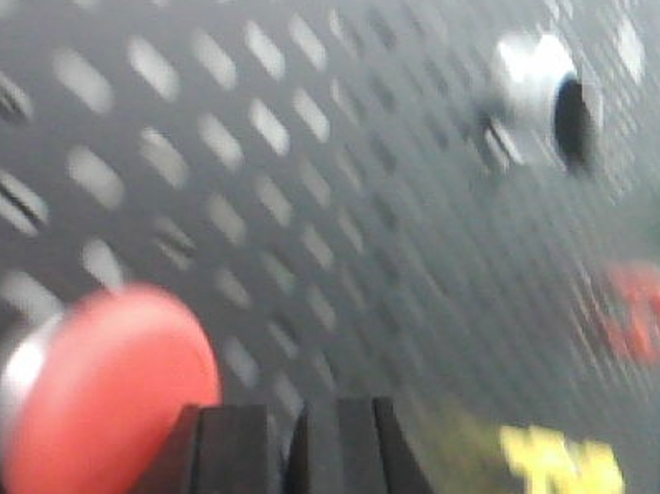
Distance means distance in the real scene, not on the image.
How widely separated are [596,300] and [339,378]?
253 millimetres

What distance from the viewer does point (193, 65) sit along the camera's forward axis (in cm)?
16.2

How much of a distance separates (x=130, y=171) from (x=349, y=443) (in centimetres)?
7.6

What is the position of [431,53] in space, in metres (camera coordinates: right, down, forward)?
(0.031, -0.059, 0.251)

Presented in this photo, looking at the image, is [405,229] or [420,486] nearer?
[420,486]

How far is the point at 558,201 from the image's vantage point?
365mm

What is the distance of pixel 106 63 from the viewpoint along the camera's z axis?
143mm

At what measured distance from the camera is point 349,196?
0.217 meters

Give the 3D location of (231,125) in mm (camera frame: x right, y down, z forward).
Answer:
(-21, -26, 173)

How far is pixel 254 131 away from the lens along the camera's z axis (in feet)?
0.592

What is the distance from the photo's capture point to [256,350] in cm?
18.6

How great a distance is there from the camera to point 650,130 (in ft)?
1.680

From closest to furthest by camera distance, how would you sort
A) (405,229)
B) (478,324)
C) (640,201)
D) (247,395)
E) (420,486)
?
(420,486) < (247,395) < (405,229) < (478,324) < (640,201)

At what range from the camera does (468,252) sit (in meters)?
0.284

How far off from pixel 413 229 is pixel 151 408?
0.142 meters

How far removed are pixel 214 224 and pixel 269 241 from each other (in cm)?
2.0

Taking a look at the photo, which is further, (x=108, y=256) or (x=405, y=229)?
(x=405, y=229)

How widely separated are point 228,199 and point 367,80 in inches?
2.59

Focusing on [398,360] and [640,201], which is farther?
[640,201]

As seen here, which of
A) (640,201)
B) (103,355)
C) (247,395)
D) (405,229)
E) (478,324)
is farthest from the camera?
(640,201)

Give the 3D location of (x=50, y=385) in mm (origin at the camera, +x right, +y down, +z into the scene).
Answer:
(-38, 19, 109)

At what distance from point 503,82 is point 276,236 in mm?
143

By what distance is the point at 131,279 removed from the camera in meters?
0.155
